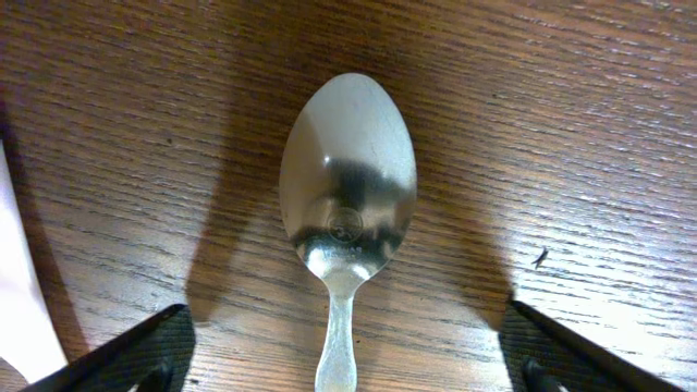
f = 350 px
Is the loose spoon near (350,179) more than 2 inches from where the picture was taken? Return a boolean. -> True
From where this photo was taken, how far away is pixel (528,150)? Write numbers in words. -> Three inches
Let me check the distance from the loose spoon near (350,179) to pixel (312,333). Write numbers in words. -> Two inches
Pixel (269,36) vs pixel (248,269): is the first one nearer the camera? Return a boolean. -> True
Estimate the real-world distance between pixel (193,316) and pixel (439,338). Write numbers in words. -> Three inches
